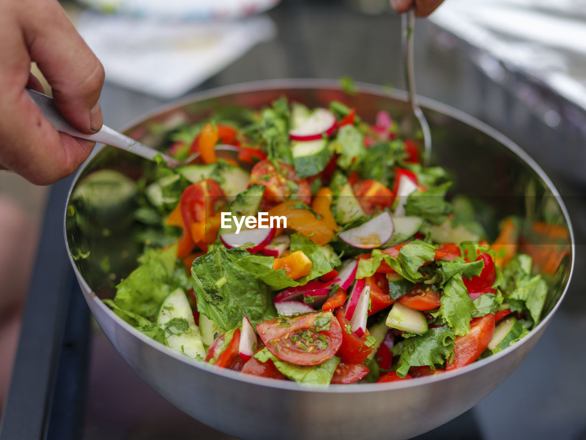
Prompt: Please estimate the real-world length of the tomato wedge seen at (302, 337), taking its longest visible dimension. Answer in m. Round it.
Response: 0.04

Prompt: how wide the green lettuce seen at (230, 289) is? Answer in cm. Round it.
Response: 4

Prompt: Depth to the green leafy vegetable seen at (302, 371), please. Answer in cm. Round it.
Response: 31

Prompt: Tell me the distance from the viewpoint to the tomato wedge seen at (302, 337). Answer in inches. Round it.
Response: 13

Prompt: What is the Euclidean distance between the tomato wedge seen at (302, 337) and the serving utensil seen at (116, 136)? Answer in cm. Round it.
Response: 16

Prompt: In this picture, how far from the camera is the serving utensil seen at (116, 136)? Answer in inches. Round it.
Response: 14

